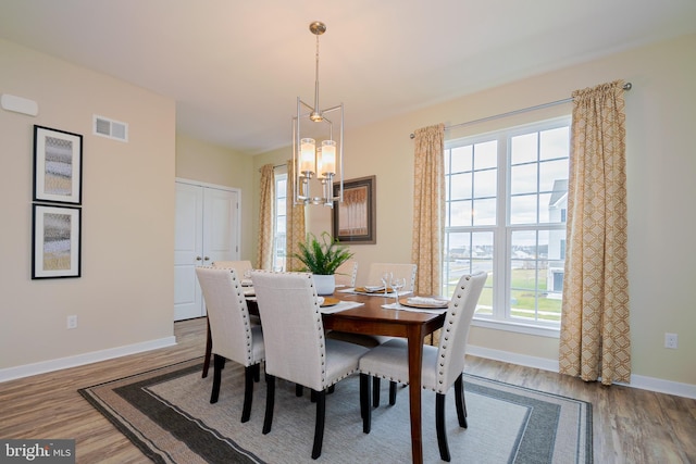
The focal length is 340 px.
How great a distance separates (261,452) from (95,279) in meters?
2.52

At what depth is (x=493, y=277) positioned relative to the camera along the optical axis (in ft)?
11.3

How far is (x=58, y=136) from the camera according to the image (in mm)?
2988

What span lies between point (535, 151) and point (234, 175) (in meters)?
4.49

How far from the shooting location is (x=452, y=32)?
2.55 metres

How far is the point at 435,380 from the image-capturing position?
1750 mm

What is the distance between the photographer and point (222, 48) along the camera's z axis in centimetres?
277

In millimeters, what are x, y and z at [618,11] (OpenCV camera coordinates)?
(1854, -1515, 2314)

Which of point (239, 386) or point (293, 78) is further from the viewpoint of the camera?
point (293, 78)

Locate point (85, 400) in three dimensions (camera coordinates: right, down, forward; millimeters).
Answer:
(-1851, 1188, 2377)

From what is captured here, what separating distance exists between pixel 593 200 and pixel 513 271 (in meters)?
0.95

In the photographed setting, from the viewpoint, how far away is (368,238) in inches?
169

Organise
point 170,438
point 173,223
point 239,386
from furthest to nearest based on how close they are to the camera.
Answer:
point 173,223 → point 239,386 → point 170,438

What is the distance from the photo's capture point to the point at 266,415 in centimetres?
199

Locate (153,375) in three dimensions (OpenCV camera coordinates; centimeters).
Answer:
(-164, 121, 285)

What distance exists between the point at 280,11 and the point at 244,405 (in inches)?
104

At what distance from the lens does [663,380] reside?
256 cm

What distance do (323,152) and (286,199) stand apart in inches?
115

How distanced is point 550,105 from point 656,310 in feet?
6.25

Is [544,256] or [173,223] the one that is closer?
[544,256]

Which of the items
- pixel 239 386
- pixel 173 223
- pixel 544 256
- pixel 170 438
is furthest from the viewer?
pixel 173 223

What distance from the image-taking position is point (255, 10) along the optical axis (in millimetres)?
2328

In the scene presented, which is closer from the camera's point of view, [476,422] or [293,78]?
[476,422]
